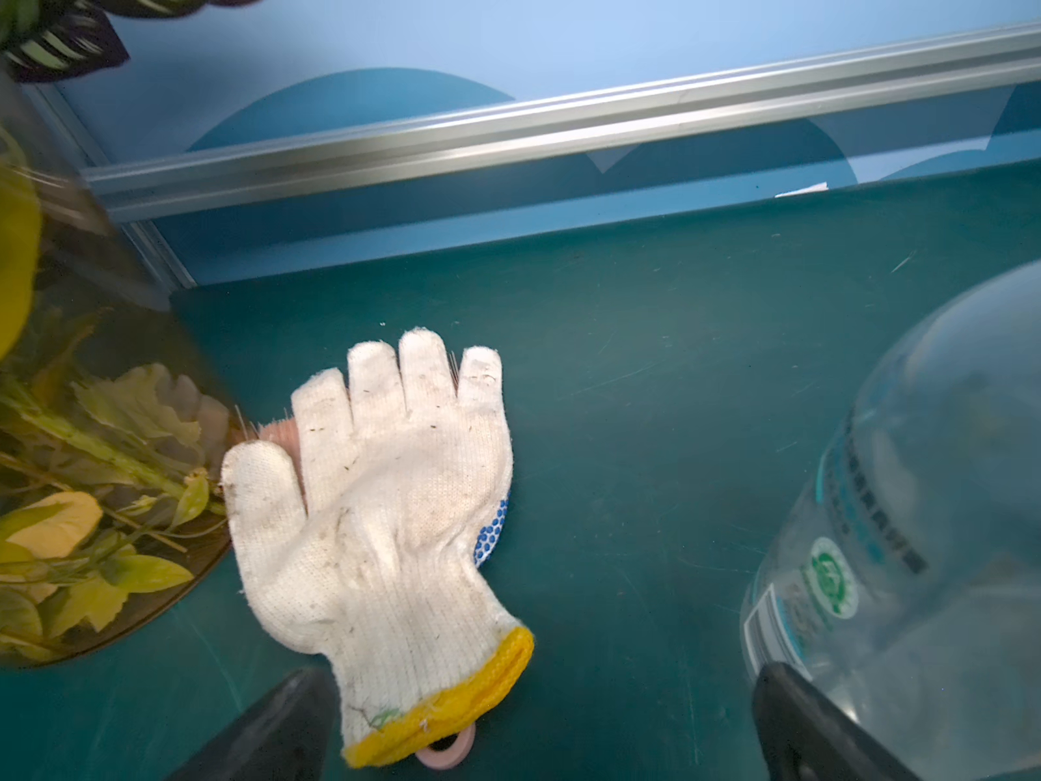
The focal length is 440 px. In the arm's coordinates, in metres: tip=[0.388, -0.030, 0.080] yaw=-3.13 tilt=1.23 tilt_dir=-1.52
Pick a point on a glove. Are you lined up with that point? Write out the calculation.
Glove: pixel (388, 515)
Going straight down, the gripper lands at: (566, 742)
Error right in the image ~ -0.068 m
Error up in the image ~ 0.070 m
Image right, in the arm's axes = (cos(yaw), sin(yaw)) = (cos(-3.13), sin(-3.13)) = (-1.000, -0.012)
Image up, in the arm's axes = (-sin(yaw), cos(yaw)) = (0.012, -1.000)
Move = error right * image right + error up * image up = -0.068 * (-1.000, -0.012) + 0.070 * (0.012, -1.000) = (0.069, -0.069) m
Target = tip + move = (0.388, -0.030) + (0.069, -0.069) = (0.457, -0.099) m
Distance to move = sqrt(0.069**2 + (-0.069)**2) = 0.098 m
Lined up (within 0.02 m)? 0.098 >= 0.02, so no
